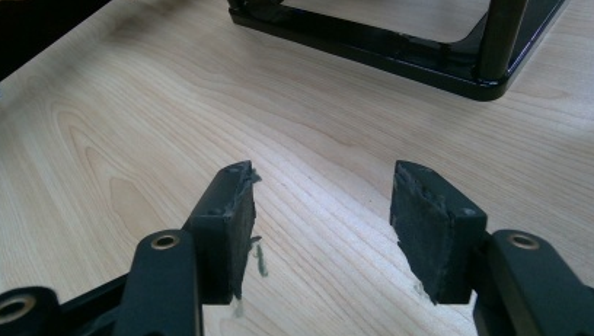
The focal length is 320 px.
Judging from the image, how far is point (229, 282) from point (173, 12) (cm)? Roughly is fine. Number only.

40

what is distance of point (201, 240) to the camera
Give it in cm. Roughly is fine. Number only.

7

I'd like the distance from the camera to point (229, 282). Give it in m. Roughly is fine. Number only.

0.07

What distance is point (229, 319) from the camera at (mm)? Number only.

171

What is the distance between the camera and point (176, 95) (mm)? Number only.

294

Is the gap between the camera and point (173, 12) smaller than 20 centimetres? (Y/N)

N.

